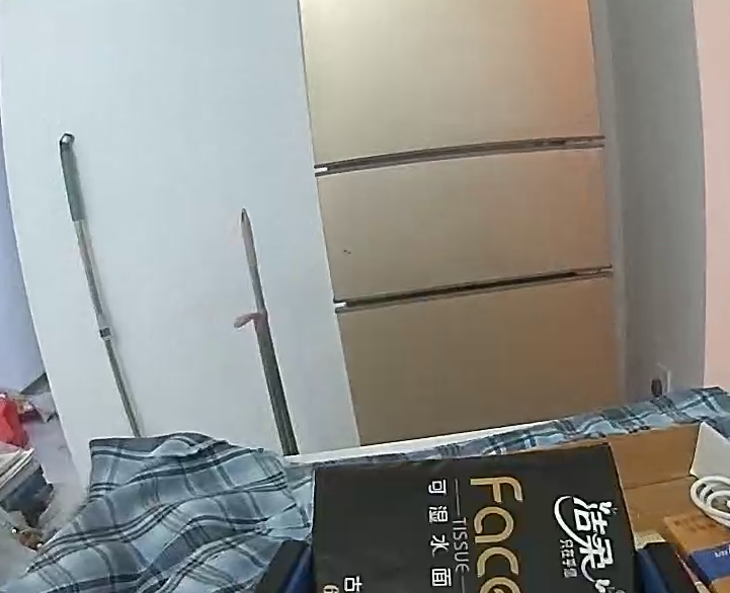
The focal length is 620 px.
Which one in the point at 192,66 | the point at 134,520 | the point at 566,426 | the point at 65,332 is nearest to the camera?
the point at 134,520

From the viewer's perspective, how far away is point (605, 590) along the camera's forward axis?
0.094m

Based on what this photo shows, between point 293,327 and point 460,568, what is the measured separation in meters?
1.572

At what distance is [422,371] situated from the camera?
114.8 cm

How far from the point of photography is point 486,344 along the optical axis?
1134 mm

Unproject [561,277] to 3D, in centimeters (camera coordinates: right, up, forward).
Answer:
(36.0, 3.9, 111.3)

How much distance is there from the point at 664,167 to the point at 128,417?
1.580m

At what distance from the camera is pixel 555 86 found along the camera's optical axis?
1043 millimetres

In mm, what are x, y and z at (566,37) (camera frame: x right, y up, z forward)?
(342, 483, 1024)

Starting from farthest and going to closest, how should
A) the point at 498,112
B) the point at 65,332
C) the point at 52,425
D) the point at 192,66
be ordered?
the point at 52,425 → the point at 65,332 → the point at 192,66 → the point at 498,112

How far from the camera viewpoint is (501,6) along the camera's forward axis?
1.014 meters

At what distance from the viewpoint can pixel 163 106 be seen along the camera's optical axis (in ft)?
5.051

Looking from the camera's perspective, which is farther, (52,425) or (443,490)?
(52,425)

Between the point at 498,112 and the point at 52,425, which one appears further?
the point at 52,425

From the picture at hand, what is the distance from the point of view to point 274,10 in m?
1.491

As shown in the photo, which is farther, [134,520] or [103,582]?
[134,520]

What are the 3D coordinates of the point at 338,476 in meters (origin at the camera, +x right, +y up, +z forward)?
(-0.006, -0.035, 0.118)

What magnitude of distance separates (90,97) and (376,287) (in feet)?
3.392

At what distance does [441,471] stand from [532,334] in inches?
41.55

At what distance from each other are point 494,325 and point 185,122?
0.977m

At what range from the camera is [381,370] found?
1149 millimetres

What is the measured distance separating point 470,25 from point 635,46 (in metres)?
0.620

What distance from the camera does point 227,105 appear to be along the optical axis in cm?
154.3
